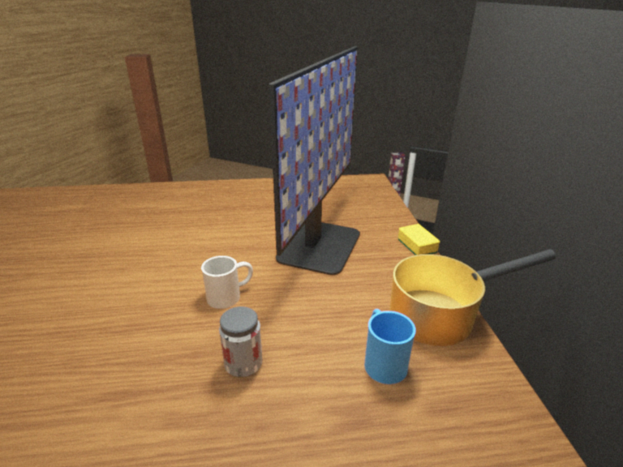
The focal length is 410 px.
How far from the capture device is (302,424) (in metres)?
0.626

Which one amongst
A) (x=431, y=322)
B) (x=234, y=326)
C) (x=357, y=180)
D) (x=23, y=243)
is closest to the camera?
(x=234, y=326)

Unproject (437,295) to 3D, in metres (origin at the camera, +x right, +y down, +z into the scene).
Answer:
(0.274, 0.135, 0.887)

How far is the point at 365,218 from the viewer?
1191mm

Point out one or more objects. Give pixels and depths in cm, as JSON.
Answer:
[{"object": "monitor", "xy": [312, 160], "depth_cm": 86.2}, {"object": "jar", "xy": [241, 341], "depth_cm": 65.3}, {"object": "mug", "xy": [387, 354], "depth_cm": 65.6}, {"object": "sponge", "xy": [418, 240], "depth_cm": 102.0}]

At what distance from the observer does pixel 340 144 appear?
104.8cm

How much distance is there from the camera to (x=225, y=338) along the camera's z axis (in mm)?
658

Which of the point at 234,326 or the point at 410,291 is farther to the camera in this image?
the point at 410,291

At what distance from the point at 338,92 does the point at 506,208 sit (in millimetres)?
574

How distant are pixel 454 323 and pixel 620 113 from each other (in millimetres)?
497

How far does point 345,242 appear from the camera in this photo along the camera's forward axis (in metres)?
1.057

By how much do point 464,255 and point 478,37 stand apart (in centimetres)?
68.6

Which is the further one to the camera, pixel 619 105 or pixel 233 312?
pixel 619 105

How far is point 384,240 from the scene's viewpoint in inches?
42.83

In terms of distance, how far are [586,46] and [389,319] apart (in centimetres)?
68.7

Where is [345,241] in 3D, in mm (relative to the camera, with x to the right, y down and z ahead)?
(90, 20, 1064)

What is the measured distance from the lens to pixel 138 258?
39.61 inches

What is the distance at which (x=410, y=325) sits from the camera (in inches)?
27.05
